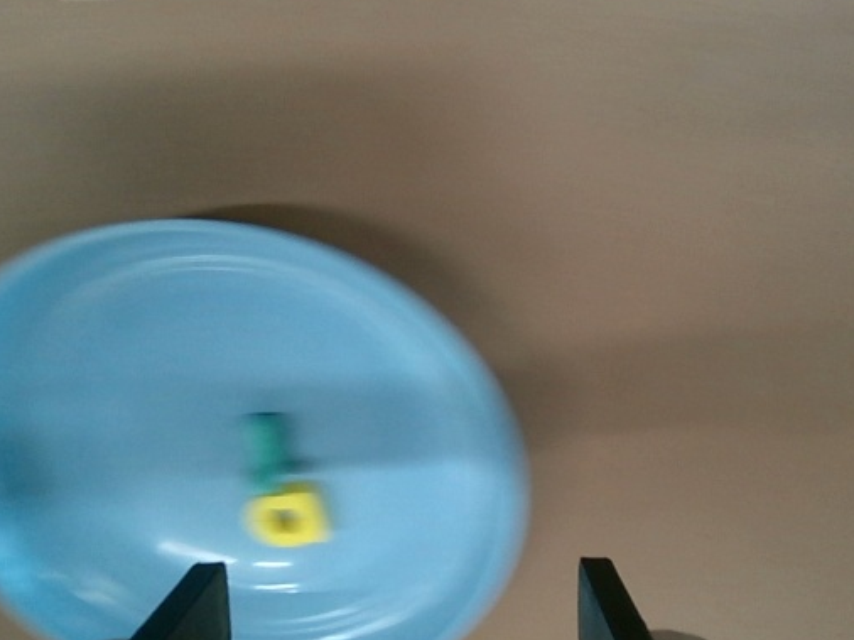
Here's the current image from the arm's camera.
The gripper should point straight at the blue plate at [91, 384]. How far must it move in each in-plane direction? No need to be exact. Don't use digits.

one hundred fifteen millimetres to the left, thirty-nine millimetres up

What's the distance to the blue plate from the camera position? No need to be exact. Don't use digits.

two hundred twenty-eight millimetres

